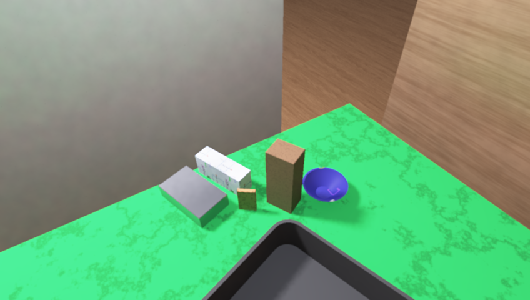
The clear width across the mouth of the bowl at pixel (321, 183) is 8 centimetres.
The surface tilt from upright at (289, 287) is 90 deg.
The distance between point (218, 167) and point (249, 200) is 9 centimetres.
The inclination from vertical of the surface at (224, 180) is 0 deg.
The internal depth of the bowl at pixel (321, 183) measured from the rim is 3 centimetres.
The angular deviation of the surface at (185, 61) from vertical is 0 deg.
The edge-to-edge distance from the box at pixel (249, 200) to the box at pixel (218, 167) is 2 centimetres.
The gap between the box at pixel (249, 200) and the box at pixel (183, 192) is 2 centimetres.
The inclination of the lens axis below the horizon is 44 deg.
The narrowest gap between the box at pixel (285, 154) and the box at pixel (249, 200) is 2 centimetres.
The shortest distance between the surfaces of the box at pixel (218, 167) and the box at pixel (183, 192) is 2 centimetres.
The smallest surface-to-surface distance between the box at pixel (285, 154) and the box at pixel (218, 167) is 5 centimetres.
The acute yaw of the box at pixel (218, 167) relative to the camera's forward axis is 52 deg.
